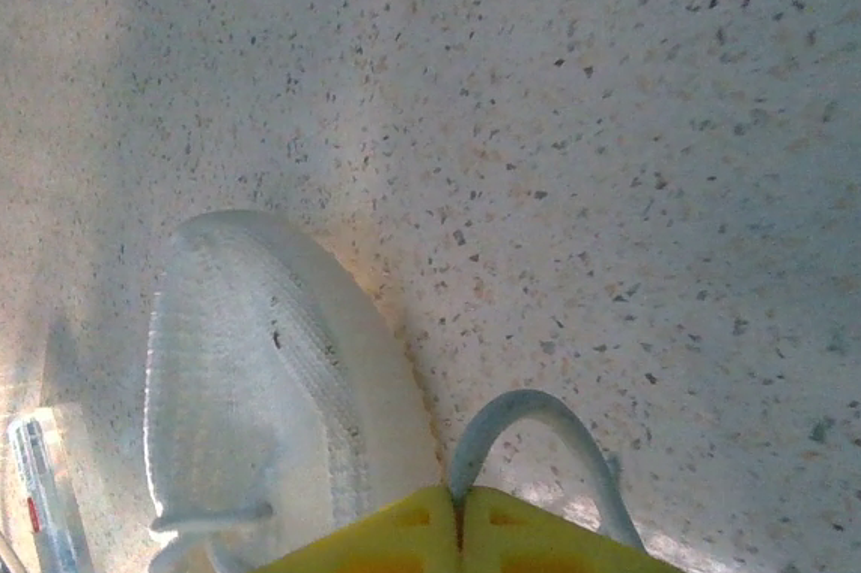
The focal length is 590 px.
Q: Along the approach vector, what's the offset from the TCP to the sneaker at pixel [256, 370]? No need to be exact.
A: 11 cm
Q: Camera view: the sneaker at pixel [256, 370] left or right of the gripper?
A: Left
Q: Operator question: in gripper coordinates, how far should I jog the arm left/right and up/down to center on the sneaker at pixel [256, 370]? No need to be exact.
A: 7 cm to the left, 4 cm down
